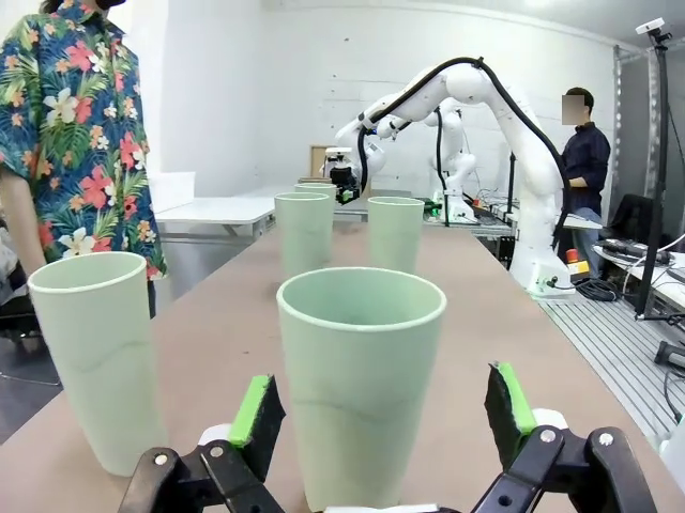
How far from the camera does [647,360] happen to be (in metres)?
0.650

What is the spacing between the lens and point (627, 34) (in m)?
2.563

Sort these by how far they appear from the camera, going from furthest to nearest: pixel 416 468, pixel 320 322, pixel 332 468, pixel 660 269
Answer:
1. pixel 660 269
2. pixel 416 468
3. pixel 332 468
4. pixel 320 322

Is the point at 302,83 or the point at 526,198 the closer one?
the point at 526,198

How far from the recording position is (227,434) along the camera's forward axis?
98mm

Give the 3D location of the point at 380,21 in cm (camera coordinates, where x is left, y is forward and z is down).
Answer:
(-35.5, 327.9, -234.8)

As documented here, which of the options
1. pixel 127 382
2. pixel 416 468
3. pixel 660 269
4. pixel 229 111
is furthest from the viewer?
pixel 229 111

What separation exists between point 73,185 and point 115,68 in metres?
0.284

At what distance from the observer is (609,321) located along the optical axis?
0.853 meters

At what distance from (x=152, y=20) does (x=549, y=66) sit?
135.98 inches

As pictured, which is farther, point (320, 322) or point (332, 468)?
point (332, 468)

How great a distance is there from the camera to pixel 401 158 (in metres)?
3.556

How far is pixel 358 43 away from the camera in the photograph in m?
3.383

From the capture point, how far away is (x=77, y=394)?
0.668ft

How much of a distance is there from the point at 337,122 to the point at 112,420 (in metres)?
3.740

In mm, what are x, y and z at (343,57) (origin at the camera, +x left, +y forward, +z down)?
(10, 3441, -2009)

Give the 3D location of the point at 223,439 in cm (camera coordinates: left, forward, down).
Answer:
(3.2, 9.3, 4.7)

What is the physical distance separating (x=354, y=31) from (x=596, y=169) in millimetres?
2588

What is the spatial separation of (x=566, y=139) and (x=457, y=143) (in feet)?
7.131

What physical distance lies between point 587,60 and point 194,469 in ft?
14.324

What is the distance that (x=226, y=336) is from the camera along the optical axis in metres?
0.486

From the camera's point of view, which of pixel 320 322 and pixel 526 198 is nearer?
pixel 320 322

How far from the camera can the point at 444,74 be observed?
98.4cm
